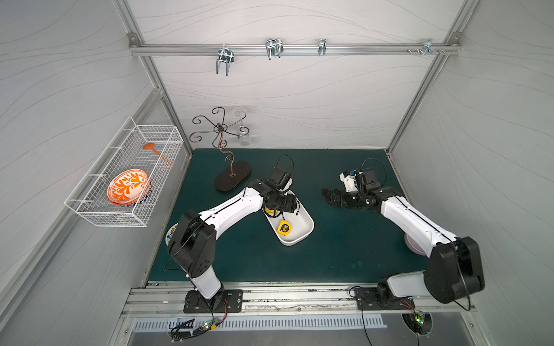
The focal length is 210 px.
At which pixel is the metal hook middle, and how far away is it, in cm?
(274, 46), 78.2 cm
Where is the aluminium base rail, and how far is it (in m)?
(141, 302), 0.757 m
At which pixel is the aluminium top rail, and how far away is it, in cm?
(136, 48), 78.0 cm
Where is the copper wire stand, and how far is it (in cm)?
(240, 170), 108.8 cm
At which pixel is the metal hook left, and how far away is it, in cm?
(226, 55), 79.6 cm
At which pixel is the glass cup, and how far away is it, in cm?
(244, 138), 102.7 cm
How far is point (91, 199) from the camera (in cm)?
58.4
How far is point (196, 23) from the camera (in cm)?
77.5
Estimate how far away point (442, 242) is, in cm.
44.9
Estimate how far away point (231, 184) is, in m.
1.067
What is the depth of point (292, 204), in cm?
76.6
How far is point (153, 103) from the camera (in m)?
0.866
